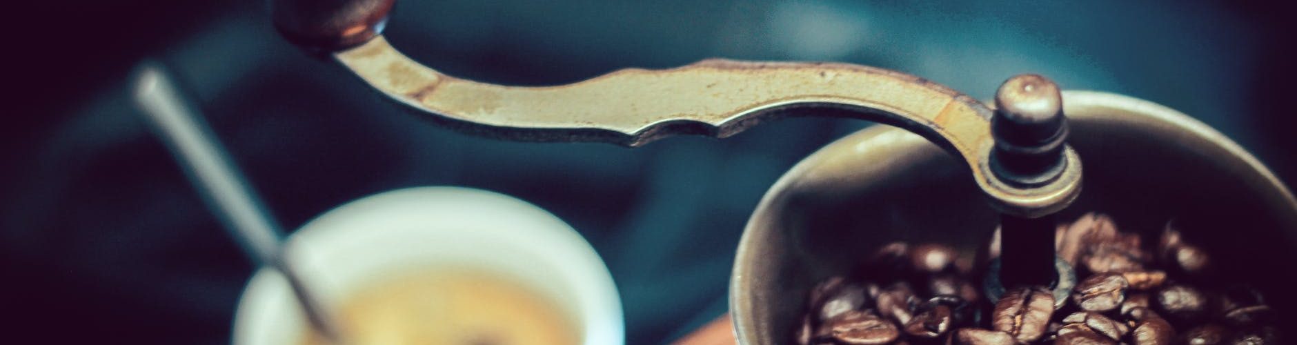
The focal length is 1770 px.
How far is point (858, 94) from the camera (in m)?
0.316
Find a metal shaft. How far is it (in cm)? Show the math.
Location: (1027, 168)
Opposite edges: (1027, 284), (1030, 74)
Size in the image = √((1030 − 1027)² + (284 − 74)²) = 210 px
Physical size ≈ 3.5 cm
Depth = focal length × physical size ÷ size in the image = 1770 × 3.5 ÷ 210 = 29.5 cm
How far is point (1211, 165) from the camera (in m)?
0.346
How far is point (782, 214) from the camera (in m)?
0.359
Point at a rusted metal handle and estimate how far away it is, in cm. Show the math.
Location: (707, 107)
Opposite edges: (339, 61), (1075, 154)
Size in the image = √((1075 − 339)² + (154 − 61)²) = 742 px
Physical size ≈ 13.3 cm
Depth = focal length × physical size ÷ size in the image = 1770 × 13.3 ÷ 742 = 31.7 cm
